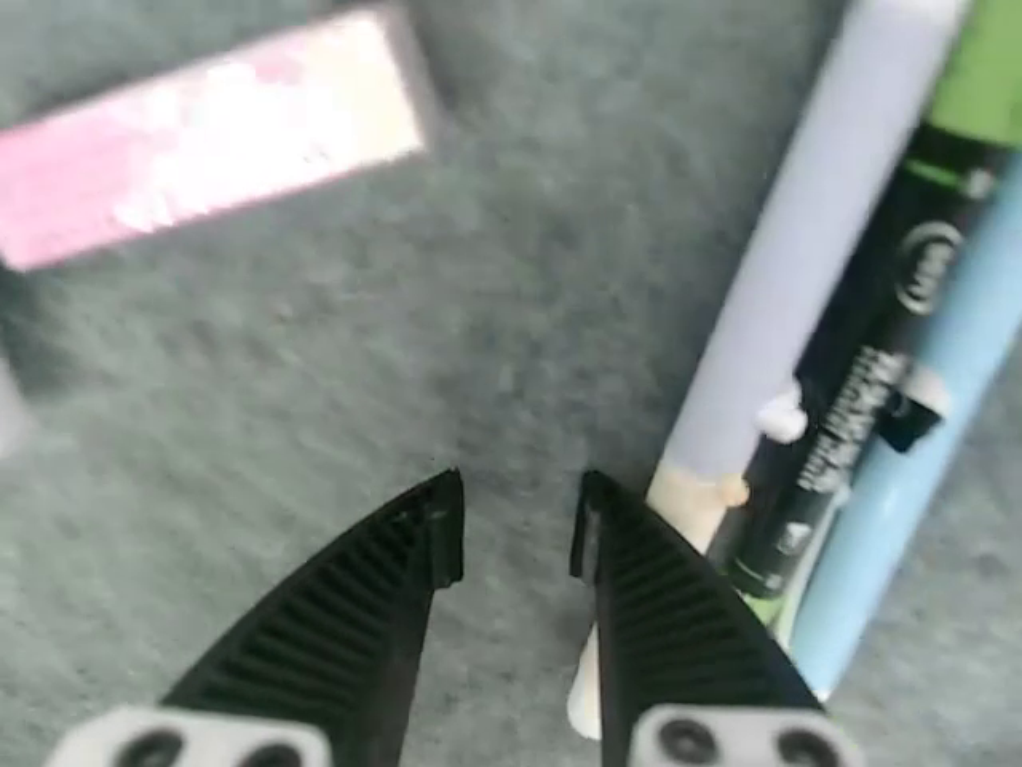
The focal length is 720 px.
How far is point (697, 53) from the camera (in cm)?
9.3
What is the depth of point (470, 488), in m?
0.125
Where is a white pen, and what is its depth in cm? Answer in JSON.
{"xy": [799, 302], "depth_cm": 9.5}
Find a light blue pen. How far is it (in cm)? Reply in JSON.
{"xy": [942, 448], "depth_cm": 10.2}
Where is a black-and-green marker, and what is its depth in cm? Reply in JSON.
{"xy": [895, 318], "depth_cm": 9.4}
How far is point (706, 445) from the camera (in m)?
0.107
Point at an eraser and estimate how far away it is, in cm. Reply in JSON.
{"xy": [209, 136], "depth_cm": 8.4}
